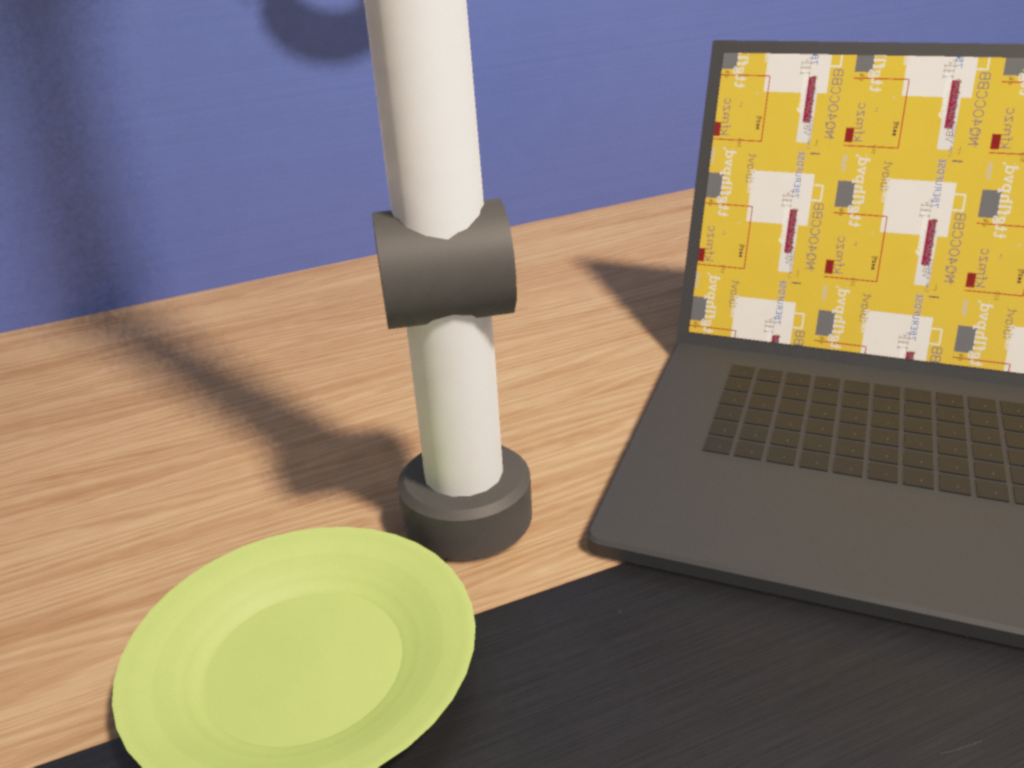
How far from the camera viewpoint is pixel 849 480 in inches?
20.00

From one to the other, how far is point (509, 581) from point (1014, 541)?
0.864 ft

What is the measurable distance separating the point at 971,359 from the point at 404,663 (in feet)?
1.404

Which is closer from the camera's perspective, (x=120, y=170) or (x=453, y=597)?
(x=453, y=597)

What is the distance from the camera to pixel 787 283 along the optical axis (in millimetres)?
629

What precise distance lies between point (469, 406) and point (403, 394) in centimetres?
20.0

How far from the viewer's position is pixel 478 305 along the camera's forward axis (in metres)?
0.418

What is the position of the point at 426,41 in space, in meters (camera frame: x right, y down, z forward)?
(-0.036, -0.144, 0.371)

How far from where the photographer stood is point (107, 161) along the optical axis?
74.1 centimetres

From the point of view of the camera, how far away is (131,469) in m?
0.577

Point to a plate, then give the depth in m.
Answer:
(296,655), 0.425 m

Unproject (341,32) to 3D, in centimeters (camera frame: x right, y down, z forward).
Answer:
(-15.0, -30.8, 77.2)

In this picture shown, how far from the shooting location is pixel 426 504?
47.3 centimetres

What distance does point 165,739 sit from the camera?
37.5 centimetres

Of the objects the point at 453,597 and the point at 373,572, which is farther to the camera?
the point at 373,572

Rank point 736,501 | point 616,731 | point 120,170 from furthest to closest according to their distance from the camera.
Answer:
point 120,170 → point 736,501 → point 616,731

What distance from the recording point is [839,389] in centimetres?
59.4

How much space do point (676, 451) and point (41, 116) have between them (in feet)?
1.861
